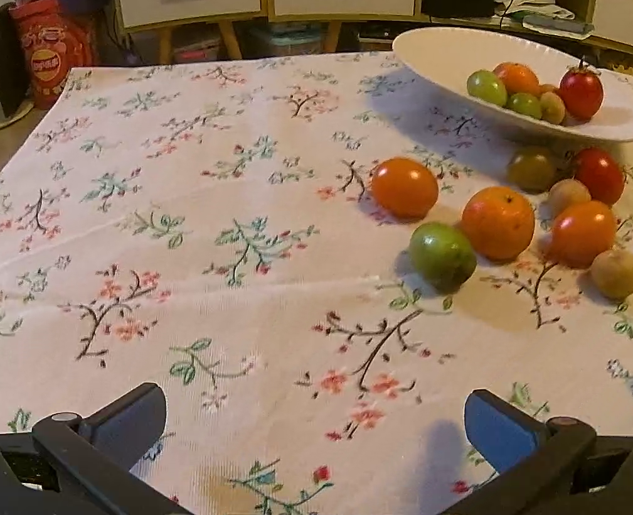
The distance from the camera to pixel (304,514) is 13cm.
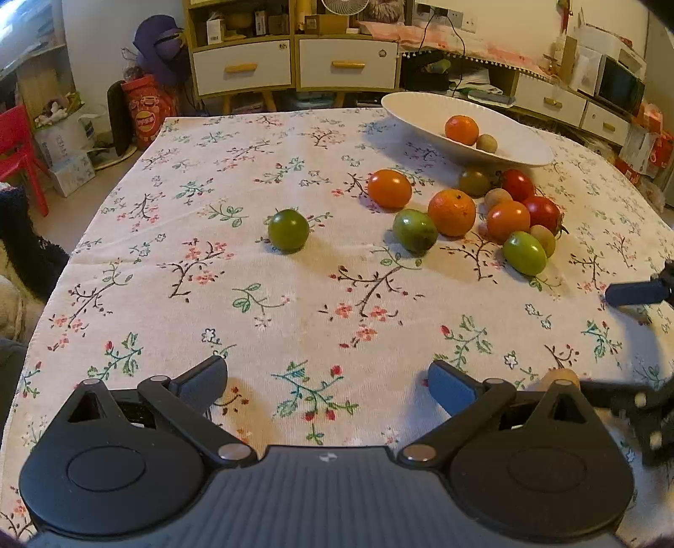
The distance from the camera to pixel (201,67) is 86cm.
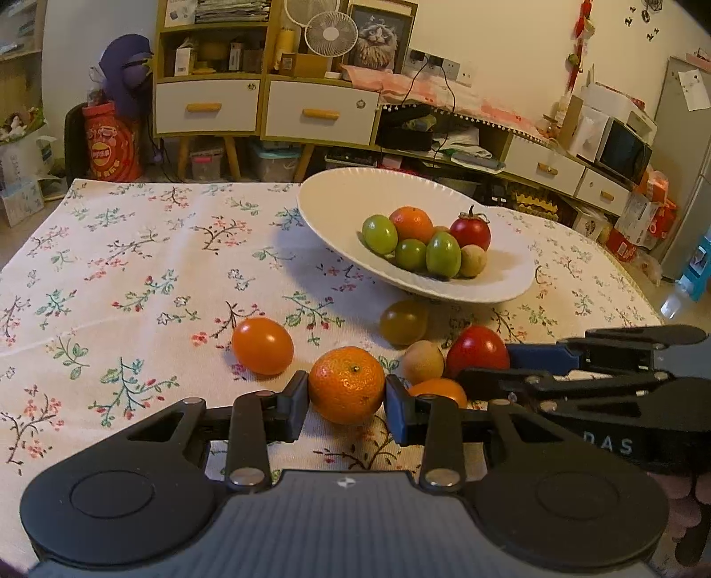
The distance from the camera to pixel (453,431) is 8cm.
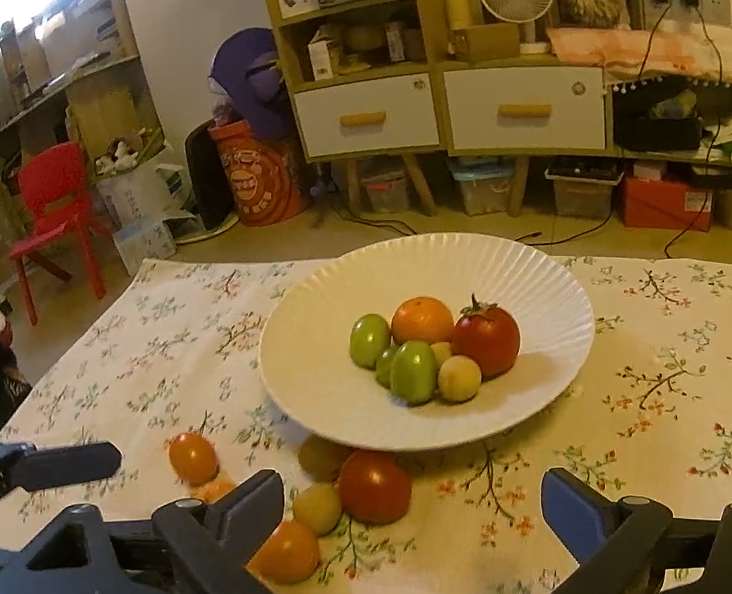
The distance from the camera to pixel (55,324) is 134cm.
